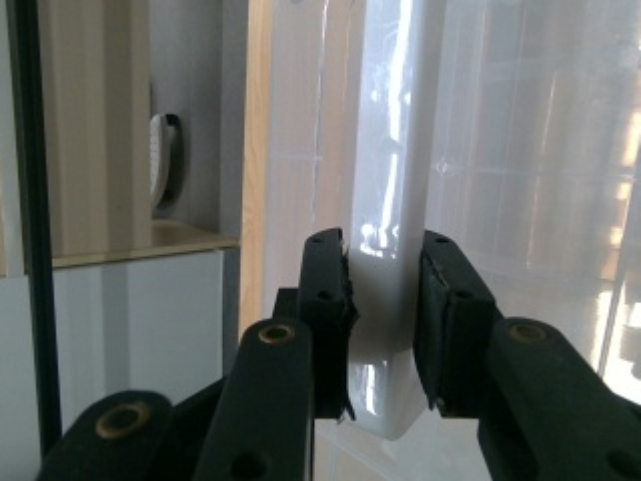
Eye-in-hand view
Of the point at (331, 361) and the point at (567, 45), nearest the camera position is the point at (331, 361).
Of the point at (73, 309) and the point at (573, 101), nearest the camera position is the point at (573, 101).
Of the point at (177, 107) and the point at (539, 55), nearest the camera position is the point at (539, 55).
Of the point at (119, 83) and the box located at (555, 201), nearest the camera position is the box located at (555, 201).
